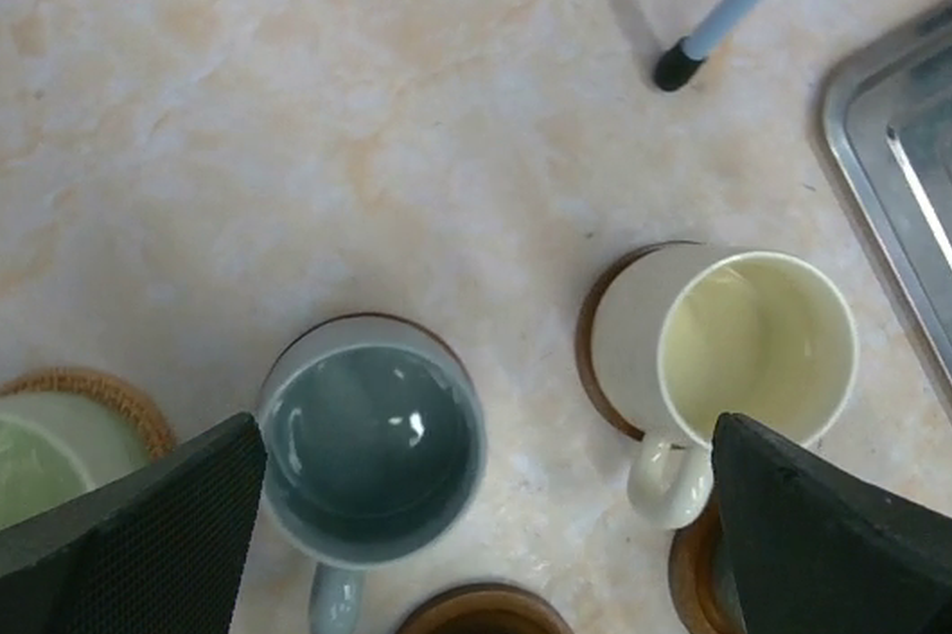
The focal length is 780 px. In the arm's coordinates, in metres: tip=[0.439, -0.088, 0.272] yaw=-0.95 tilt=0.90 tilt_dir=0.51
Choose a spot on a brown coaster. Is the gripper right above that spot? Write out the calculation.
Brown coaster: pixel (482, 611)
Going straight down, the gripper lands at: (424, 388)
Gap right in the image ~ 0.033 m
Gap up in the image ~ -0.116 m
Image right, in the arm's axes = (cos(yaw), sin(yaw)) = (cos(-0.95), sin(-0.95)) = (0.582, -0.813)
Image up, in the arm's axes = (-sin(yaw), cos(yaw)) = (0.813, 0.582)
Move = gap right * image right + gap up * image up = 0.033 * (0.582, -0.813) + (-0.116) * (0.813, 0.582) = (-0.075, -0.094) m
Goal = tip + move = (0.439, -0.088) + (-0.075, -0.094) = (0.364, -0.182) m
Distance to move = sqrt((-0.075)**2 + (-0.094)**2) = 0.120 m
Lined up (within 0.02 m)? 0.120 >= 0.02, so no
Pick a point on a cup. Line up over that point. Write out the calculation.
Cup: pixel (370, 422)
Going straight down, the gripper lands at: (424, 388)
Gap right in the image ~ -0.023 m
Gap up in the image ~ -0.017 m
Image right, in the arm's axes = (cos(yaw), sin(yaw)) = (cos(-0.95), sin(-0.95)) = (0.582, -0.813)
Image up, in the arm's axes = (-sin(yaw), cos(yaw)) = (0.813, 0.582)
Move = gap right * image right + gap up * image up = -0.023 * (0.582, -0.813) + (-0.017) * (0.813, 0.582) = (-0.027, 0.009) m
Goal = tip + move = (0.439, -0.088) + (-0.027, 0.009) = (0.412, -0.079) m
Distance to move = sqrt((-0.027)**2 + 0.009**2) = 0.028 m
Lined up already (within 0.02 m)? 0.028 >= 0.02, so no
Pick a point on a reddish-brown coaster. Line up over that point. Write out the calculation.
Reddish-brown coaster: pixel (714, 631)
Going straight down, the gripper lands at: (424, 388)
Gap right in the image ~ 0.157 m
Gap up in the image ~ -0.131 m
Image right, in the arm's axes = (cos(yaw), sin(yaw)) = (cos(-0.95), sin(-0.95)) = (0.582, -0.813)
Image up, in the arm's axes = (-sin(yaw), cos(yaw)) = (0.813, 0.582)
Move = gap right * image right + gap up * image up = 0.157 * (0.582, -0.813) + (-0.131) * (0.813, 0.582) = (-0.015, -0.204) m
Goal = tip + move = (0.439, -0.088) + (-0.015, -0.204) = (0.424, -0.292) m
Distance to move = sqrt((-0.015)**2 + (-0.204)**2) = 0.205 m
Lined up already (within 0.02 m)? 0.205 >= 0.02, so no
